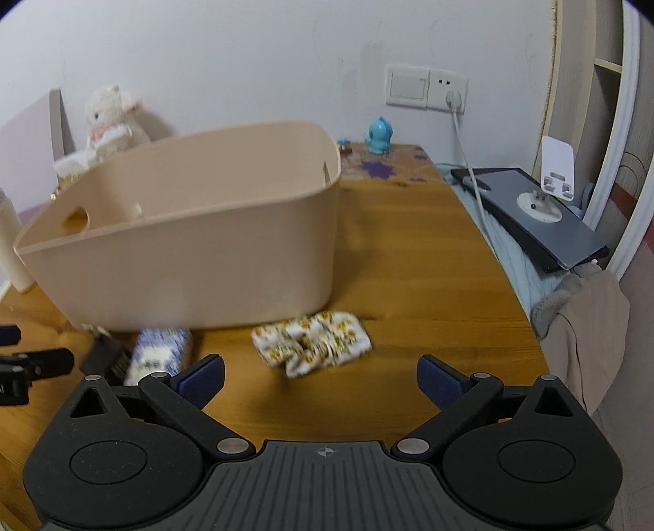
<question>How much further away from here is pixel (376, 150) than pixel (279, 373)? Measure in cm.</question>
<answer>~30.7 centimetres.</answer>
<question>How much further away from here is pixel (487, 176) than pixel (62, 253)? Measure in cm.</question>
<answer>~36.4 centimetres.</answer>
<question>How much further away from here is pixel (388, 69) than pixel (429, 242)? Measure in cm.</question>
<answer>~14.4 centimetres.</answer>
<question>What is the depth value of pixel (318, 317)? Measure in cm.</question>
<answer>~22.7 centimetres.</answer>
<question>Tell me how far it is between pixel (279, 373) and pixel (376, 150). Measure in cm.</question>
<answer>~46.0 centimetres.</answer>
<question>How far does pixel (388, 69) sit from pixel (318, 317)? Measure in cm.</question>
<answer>~51.7 centimetres.</answer>
